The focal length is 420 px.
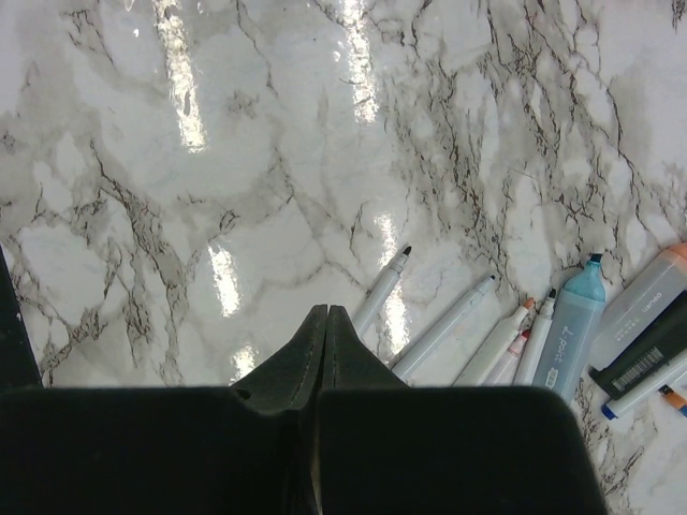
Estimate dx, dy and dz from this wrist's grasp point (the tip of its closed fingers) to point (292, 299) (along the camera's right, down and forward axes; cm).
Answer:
(-2.5, 0.3, 9.2)

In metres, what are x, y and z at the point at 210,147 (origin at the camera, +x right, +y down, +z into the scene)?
(-0.071, -0.059, 0.222)

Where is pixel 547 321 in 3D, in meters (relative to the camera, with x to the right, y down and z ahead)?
(0.117, 0.036, 0.244)

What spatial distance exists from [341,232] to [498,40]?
13.0cm

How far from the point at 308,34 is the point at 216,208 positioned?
10.2 cm

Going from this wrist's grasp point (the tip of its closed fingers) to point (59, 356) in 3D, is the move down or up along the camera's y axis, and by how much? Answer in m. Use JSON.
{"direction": "down", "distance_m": 0.036}

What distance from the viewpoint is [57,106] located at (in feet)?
0.699

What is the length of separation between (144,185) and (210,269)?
57mm

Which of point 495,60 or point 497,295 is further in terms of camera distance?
point 497,295

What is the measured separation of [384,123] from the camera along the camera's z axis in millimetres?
224

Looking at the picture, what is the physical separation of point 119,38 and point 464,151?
0.186 metres

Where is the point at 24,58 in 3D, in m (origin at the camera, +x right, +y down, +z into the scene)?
(-0.161, -0.100, 0.208)

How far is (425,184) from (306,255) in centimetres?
7.7

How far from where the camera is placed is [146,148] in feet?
0.721

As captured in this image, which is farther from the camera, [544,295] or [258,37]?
[544,295]

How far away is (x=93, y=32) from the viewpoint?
0.680ft

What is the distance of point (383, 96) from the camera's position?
0.221 meters

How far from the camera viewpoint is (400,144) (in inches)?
8.94

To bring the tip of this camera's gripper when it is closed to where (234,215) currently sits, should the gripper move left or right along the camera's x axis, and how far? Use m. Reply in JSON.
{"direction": "left", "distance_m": 0.055}

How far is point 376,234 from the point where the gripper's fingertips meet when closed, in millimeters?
96

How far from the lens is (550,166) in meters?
0.234

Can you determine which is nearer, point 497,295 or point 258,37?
point 258,37

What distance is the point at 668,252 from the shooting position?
0.789 feet

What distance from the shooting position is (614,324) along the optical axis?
24.2 cm

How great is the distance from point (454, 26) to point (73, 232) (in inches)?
9.05
